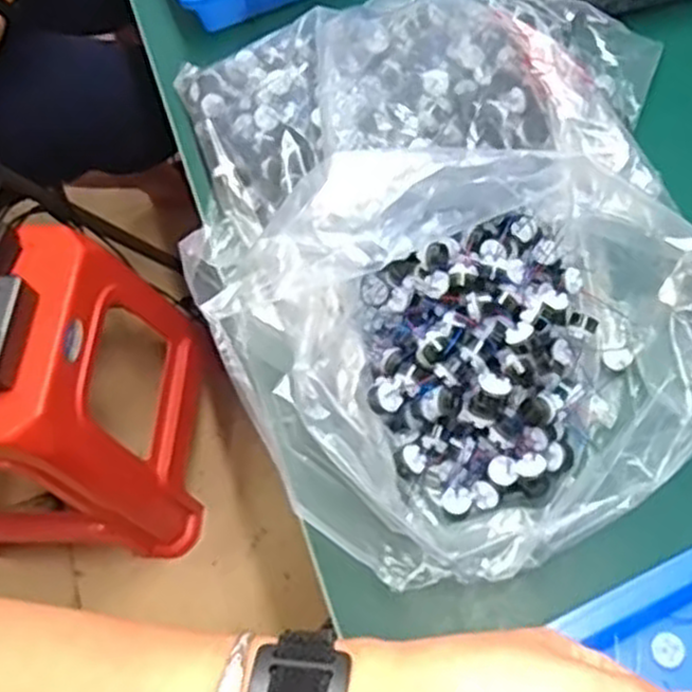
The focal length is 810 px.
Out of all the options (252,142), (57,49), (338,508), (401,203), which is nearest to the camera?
(401,203)

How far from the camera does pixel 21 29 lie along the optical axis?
1060 mm

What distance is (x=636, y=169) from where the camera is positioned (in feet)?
2.02

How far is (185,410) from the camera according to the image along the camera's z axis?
4.370ft

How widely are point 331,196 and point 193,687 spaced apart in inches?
12.54

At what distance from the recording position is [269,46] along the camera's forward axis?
0.74m

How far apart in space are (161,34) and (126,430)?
2.973 ft

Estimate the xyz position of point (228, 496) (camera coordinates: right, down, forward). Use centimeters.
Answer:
(-19.4, 25.0, 141.5)

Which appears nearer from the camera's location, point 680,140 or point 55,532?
point 680,140

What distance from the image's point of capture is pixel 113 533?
4.336 ft

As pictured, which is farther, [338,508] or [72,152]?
[72,152]

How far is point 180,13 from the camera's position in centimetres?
82.6

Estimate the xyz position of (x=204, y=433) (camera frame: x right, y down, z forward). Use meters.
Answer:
(-0.239, 0.147, 1.445)

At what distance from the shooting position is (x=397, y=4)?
0.73 meters

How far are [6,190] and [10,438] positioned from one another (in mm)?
370

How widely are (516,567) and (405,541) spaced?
0.267 ft

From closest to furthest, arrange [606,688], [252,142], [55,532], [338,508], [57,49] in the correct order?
1. [606,688]
2. [338,508]
3. [252,142]
4. [57,49]
5. [55,532]

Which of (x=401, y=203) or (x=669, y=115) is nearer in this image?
(x=401, y=203)

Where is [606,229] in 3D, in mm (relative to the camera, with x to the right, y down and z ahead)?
(201, -90, 606)

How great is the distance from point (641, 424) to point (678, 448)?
1.34 inches

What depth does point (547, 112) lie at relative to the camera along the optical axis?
62.6cm

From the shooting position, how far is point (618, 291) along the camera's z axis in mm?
648

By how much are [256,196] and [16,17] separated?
0.56 metres
